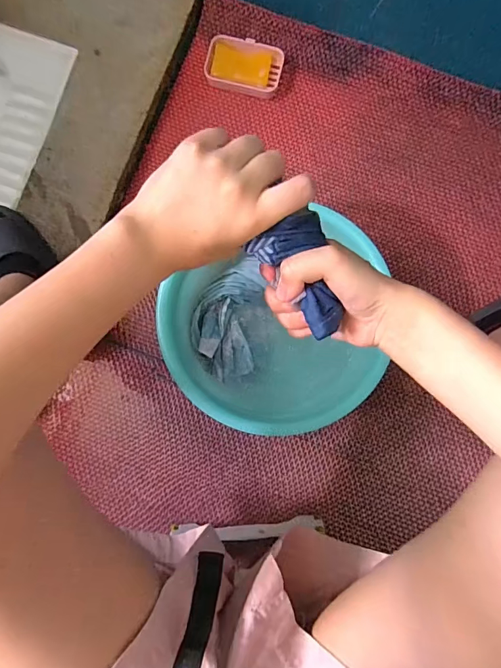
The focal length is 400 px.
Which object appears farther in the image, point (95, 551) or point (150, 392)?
point (150, 392)

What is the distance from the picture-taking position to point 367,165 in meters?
0.702

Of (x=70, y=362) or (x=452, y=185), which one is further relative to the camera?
(x=452, y=185)

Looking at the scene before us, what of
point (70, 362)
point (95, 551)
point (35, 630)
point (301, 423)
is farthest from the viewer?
point (301, 423)

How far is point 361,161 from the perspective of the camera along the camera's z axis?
703 mm

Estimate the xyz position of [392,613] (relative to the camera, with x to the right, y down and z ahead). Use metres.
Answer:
(0.116, 0.228, 0.326)

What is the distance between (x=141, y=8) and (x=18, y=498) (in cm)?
80.7

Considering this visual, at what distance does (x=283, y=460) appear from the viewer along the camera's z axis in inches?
26.06

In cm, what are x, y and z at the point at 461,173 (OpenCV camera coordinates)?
(36.7, -27.8, 69.3)

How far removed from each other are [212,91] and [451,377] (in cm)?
67.8

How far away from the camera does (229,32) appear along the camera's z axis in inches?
27.84

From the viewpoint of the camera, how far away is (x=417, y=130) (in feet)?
2.293

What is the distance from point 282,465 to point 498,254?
0.512 meters

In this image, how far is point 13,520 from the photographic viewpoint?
10.18 inches

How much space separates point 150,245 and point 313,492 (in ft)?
1.757

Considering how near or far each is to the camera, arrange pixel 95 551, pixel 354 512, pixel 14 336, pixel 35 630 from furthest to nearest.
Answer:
pixel 354 512
pixel 95 551
pixel 35 630
pixel 14 336

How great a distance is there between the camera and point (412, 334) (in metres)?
0.269

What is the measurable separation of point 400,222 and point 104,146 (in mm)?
531

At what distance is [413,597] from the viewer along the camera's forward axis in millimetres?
317

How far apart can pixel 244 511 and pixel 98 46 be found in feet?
2.666

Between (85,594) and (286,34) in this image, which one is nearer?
(85,594)

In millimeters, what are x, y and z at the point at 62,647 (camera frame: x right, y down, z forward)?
(-132, 220, 280)

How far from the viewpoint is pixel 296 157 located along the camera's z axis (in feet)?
2.376
